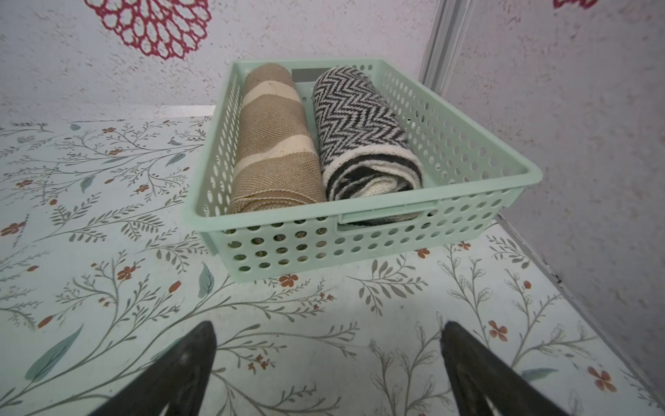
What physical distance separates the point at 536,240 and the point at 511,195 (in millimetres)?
152

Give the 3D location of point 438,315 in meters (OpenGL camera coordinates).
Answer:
(0.085, -0.081, -0.182)

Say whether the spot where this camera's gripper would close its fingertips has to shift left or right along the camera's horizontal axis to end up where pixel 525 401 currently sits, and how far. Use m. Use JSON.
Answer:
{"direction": "right", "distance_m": 0.049}

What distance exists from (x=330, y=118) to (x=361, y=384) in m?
0.236

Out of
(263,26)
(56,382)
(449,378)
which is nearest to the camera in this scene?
(449,378)

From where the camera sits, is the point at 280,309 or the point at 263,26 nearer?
the point at 280,309

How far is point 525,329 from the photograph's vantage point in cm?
17.7

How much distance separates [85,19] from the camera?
340 mm

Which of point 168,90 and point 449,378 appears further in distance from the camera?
point 168,90

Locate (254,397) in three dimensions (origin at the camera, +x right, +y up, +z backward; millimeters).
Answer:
(-47, -111, -144)

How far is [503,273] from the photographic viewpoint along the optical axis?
20.9cm

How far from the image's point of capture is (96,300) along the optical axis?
0.182 m

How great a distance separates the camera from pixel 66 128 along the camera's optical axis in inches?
14.51

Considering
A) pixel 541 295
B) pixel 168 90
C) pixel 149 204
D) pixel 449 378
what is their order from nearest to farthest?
1. pixel 449 378
2. pixel 541 295
3. pixel 149 204
4. pixel 168 90

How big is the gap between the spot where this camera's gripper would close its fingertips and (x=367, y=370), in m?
0.084

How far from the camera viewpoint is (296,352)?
0.161m

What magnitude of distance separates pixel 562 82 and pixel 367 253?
273 millimetres

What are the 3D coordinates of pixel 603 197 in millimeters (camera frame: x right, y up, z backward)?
(260, 6, -220)

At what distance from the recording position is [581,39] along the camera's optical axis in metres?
0.229

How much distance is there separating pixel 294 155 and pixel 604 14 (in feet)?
1.006

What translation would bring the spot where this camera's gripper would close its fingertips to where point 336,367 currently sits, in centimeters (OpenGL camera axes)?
(0.4, -5.2, -6.1)

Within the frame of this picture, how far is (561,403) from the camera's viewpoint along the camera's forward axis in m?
0.146

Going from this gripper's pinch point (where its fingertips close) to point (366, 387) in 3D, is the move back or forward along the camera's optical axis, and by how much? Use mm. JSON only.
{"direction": "forward", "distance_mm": 54}

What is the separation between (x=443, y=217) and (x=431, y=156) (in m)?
0.127

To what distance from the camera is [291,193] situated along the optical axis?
0.165 m

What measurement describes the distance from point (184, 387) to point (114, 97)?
20.48 inches
